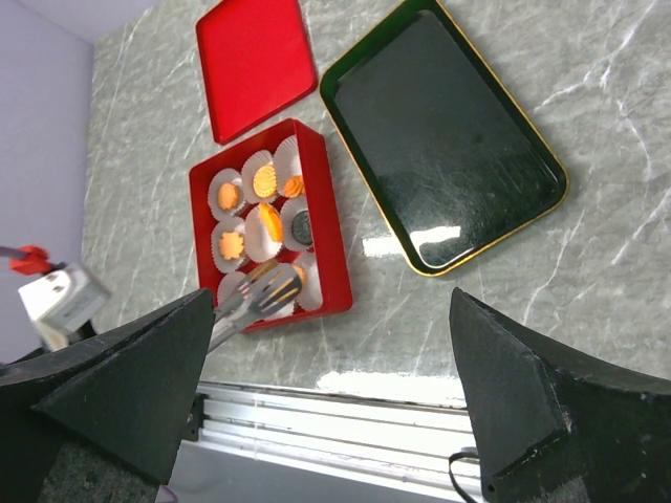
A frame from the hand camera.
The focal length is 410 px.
Measured in 3D, the distance from point (88, 198) to point (374, 70) is 66.6 centimetres.
A straight line from point (409, 200) to point (244, 322) would be 23.3 centimetres long.
Looking through the camera, point (88, 198) is about 85.0 centimetres away.
The vector from point (36, 117) to point (485, 20) has a length of 85.1 centimetres.
Between point (36, 117) and point (374, 70), the one lying at greater depth is point (36, 117).
The distance between the camera and point (485, 20) comes out to 46.8 centimetres.
The camera depth at point (361, 258) is 51.6 centimetres.
The z-distance from the camera to point (244, 322) is 43.8 centimetres.
